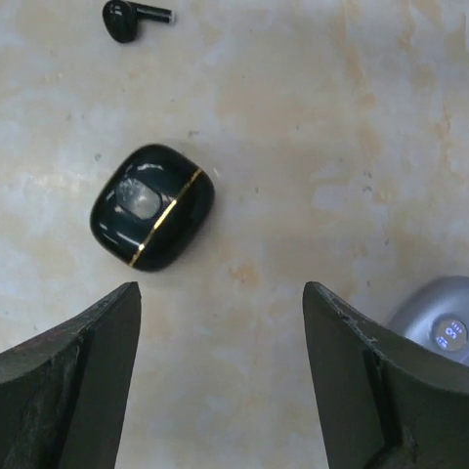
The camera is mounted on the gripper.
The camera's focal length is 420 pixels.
**Question:** Edge to edge, how wide is the closed charging case? [cm]
**Answer:** 4.3

**Question:** Order the closed charging case and the desk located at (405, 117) by distance to the camera: which is closest?
**Answer:** closed charging case

